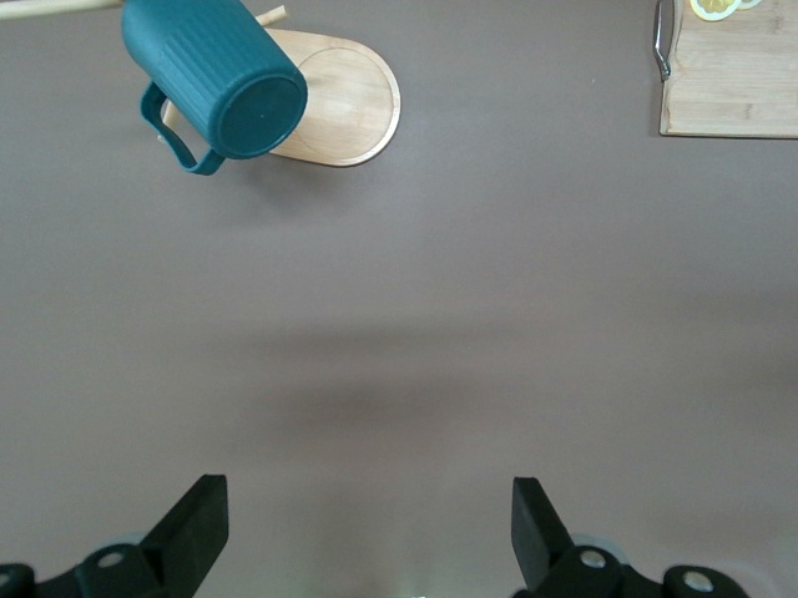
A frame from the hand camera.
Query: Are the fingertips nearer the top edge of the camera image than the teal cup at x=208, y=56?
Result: No.
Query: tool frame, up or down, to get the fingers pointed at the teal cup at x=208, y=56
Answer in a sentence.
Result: For pointing at the teal cup at x=208, y=56, the required vertical shift in the gripper frame is up.
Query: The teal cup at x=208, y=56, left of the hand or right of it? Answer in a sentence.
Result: The teal cup at x=208, y=56 lies to the gripper's left.
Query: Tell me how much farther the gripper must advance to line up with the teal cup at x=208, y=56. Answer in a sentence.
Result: The remaining forward travel before the fingers are even with the teal cup at x=208, y=56 is 13.8 cm.
